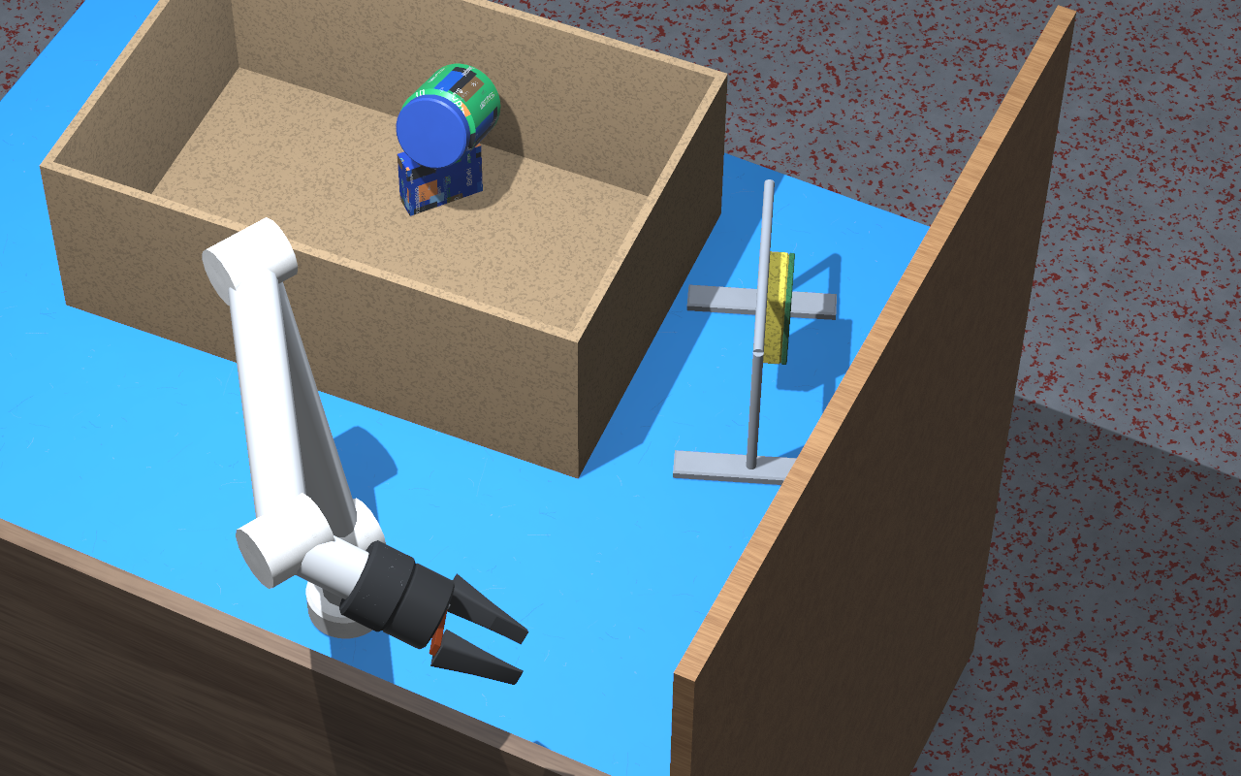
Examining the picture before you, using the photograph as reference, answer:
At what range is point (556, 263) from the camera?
11.687 feet

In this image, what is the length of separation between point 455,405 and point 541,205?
339mm

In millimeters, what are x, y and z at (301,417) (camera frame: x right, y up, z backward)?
(-301, -28, -3080)

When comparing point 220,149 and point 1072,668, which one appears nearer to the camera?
point 220,149

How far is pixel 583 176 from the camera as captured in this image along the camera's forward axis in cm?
364.3

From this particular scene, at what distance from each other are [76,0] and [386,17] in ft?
4.720

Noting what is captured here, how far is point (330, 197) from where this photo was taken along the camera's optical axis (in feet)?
11.878

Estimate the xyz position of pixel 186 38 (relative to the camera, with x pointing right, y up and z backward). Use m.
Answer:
(-0.474, 0.382, -3.579)

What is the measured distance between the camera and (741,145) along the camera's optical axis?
4717 millimetres

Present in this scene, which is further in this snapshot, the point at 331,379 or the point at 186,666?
the point at 331,379

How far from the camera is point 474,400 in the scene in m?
3.351

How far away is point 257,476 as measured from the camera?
289.0 centimetres

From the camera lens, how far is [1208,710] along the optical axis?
4.114m

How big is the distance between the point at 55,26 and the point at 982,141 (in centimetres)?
208.4

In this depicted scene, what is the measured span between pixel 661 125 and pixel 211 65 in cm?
52.8

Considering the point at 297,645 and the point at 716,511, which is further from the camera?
the point at 716,511

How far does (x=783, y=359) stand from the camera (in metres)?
3.388
